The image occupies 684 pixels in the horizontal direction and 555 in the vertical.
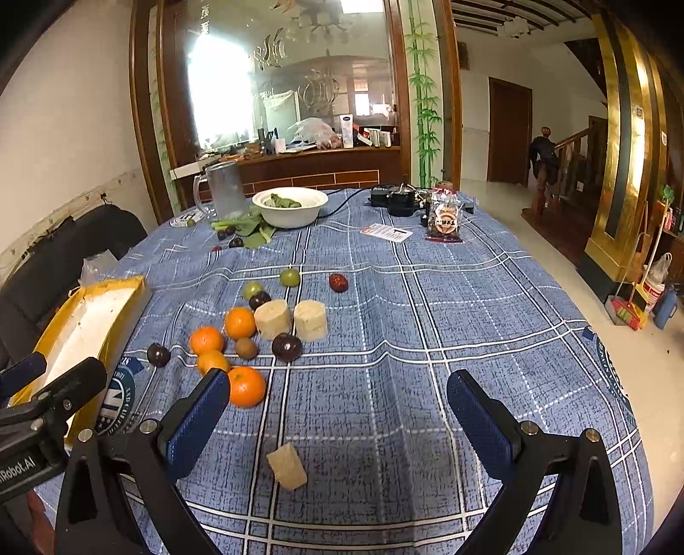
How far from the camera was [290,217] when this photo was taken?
0.466m

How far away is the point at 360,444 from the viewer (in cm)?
16.7

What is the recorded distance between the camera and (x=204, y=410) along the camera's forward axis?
0.254ft

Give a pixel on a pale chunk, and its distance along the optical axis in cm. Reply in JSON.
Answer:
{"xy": [287, 465], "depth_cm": 13.8}

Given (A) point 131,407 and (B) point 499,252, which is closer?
(A) point 131,407

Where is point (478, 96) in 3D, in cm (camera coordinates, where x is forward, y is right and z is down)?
(298.6, 235.7, -333.3)

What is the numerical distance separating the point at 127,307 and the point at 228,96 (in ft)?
4.660

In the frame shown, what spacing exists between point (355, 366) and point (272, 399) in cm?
7.9

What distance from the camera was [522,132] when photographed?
120.95 inches

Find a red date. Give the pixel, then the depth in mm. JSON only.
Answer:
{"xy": [338, 282], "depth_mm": 316}

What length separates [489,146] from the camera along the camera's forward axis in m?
3.447

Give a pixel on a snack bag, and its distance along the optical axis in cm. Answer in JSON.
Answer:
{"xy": [445, 222], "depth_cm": 41.3}

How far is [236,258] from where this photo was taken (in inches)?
15.43

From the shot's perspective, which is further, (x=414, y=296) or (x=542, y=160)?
(x=542, y=160)

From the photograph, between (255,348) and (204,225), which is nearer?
(255,348)

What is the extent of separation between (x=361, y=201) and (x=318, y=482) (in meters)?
0.583

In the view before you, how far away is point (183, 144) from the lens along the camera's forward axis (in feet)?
3.726

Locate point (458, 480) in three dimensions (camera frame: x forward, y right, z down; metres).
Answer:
(0.130, 0.081, 0.125)

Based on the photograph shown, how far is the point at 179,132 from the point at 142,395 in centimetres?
152.3

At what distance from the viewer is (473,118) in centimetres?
324.3
